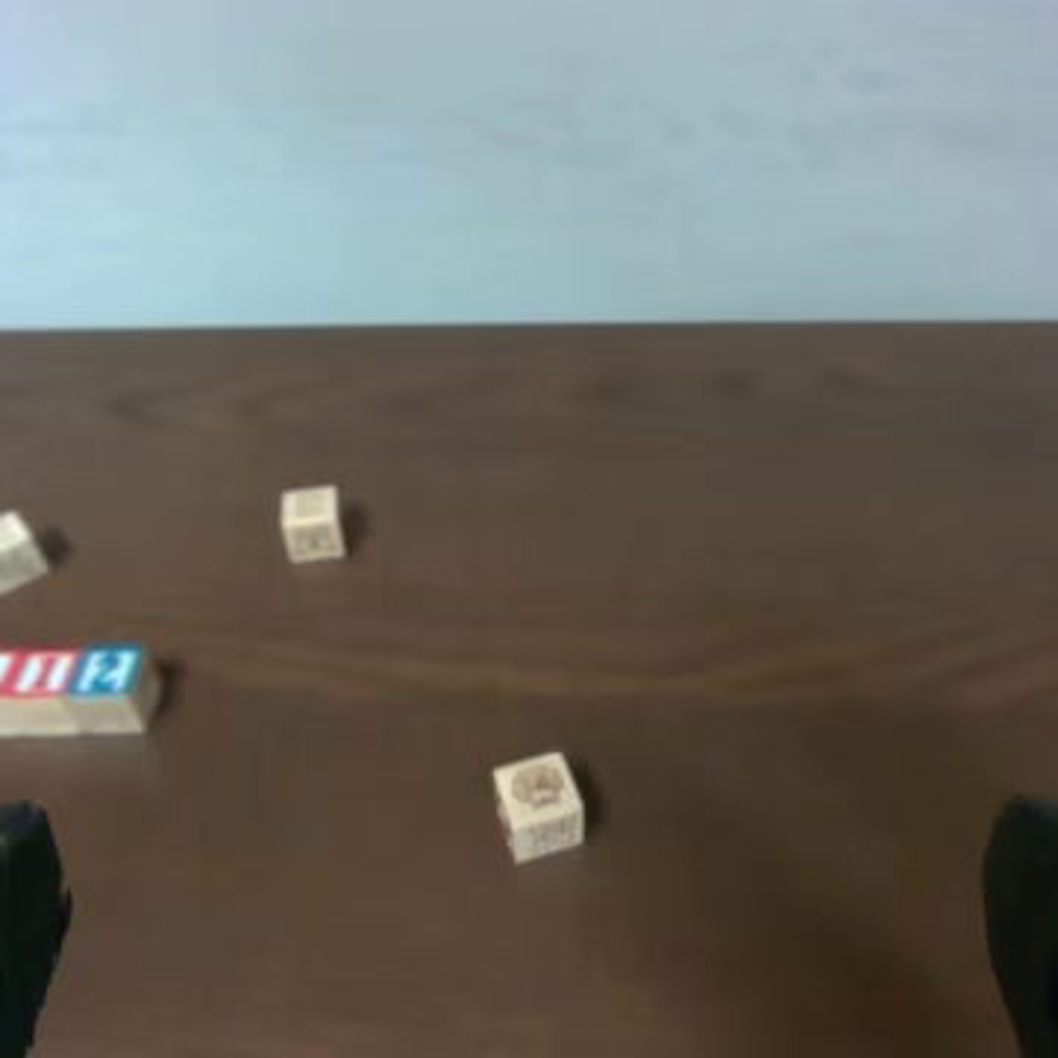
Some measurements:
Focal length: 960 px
Operator: Let me know whether the white cube at x=539, y=803 exceeds 1.7cm in width.
Robot: Yes
Operator: The white cube at x=539, y=803 is how far from the camera? (in centimeters)
Robot: 39.2cm
Operator: what is distance of the block at x=4, y=548 to the camera
(in centimeters)
Robot: 51.8cm
